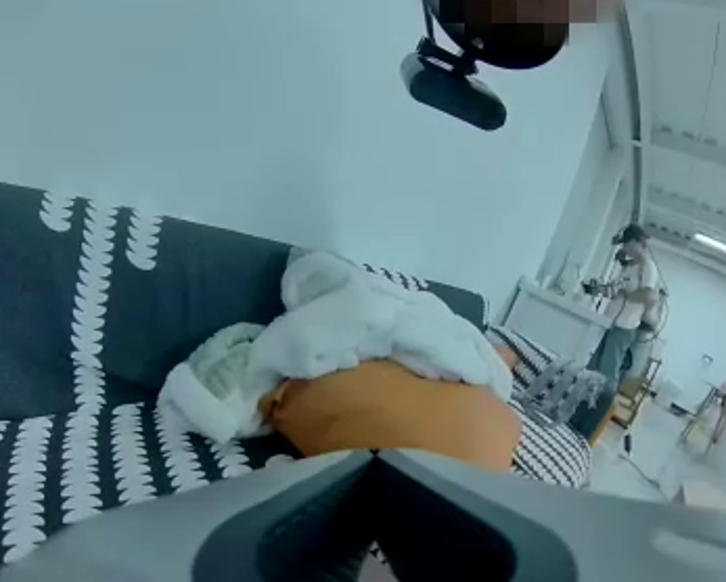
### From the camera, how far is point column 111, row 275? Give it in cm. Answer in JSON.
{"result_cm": 36.3}

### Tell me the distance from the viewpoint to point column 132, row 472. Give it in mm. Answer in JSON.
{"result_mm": 299}

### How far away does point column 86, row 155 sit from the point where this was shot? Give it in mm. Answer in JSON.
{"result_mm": 334}

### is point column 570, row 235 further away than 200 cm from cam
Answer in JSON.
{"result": true}

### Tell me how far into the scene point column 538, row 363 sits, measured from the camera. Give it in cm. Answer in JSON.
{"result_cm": 100.2}

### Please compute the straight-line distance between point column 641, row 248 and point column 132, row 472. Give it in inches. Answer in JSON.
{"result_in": 104.6}

